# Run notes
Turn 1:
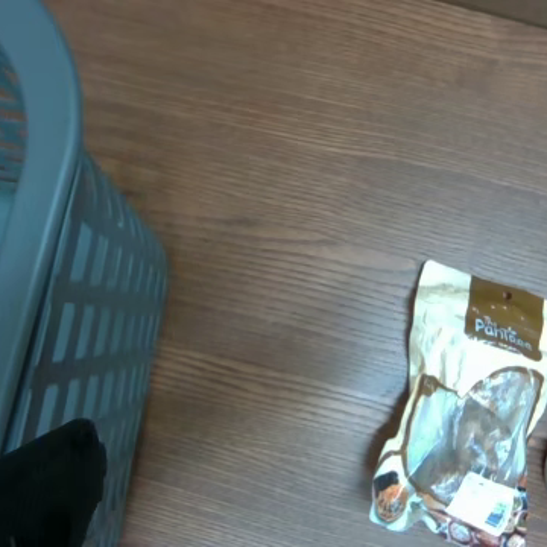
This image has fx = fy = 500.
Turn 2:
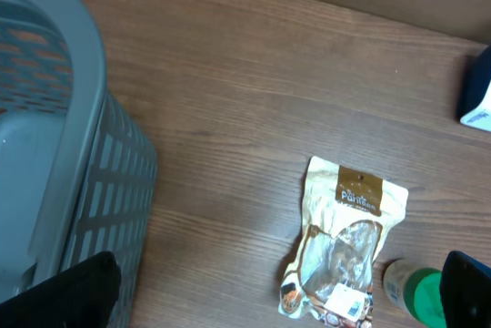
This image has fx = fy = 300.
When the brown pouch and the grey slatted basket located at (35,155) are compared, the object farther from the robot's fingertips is the grey slatted basket.
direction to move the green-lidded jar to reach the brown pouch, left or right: left
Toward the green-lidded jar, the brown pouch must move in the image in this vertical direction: down.
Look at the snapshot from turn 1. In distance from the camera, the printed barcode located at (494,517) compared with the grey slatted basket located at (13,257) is farther.
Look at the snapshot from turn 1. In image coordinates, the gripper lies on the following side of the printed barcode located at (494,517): left.
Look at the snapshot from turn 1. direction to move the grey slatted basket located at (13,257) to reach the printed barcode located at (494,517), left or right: right
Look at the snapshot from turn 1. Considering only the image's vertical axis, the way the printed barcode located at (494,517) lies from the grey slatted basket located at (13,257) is down.
